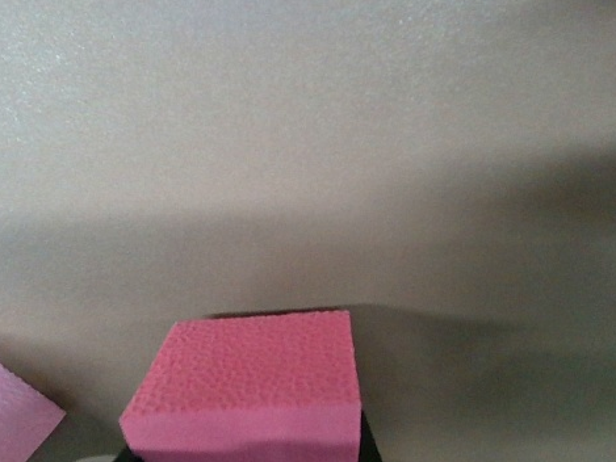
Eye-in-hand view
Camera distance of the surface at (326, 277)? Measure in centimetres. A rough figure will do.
It's about 18 cm away.
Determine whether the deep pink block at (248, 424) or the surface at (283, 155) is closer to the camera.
That would be the deep pink block at (248, 424).
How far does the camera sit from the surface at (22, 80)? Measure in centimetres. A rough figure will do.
Roughly 17 cm from the viewpoint.
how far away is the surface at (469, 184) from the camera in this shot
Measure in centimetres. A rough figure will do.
17 cm from the camera.
